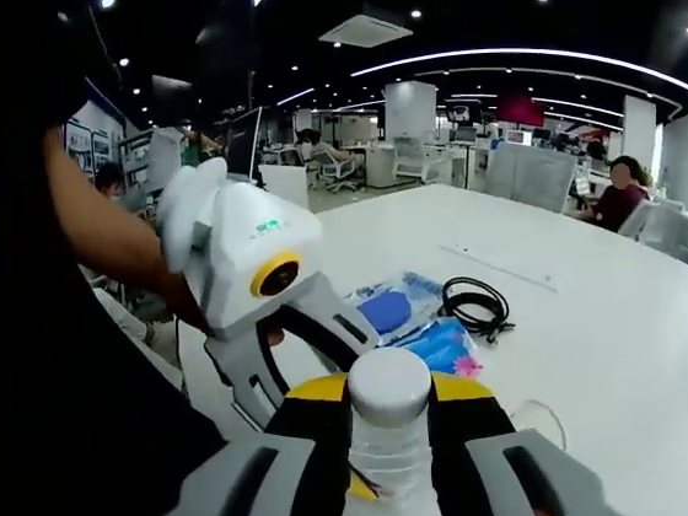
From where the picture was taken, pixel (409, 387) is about 90 mm away.
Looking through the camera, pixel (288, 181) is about 2224 mm away.
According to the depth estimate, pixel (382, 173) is 4172 mm from the camera.
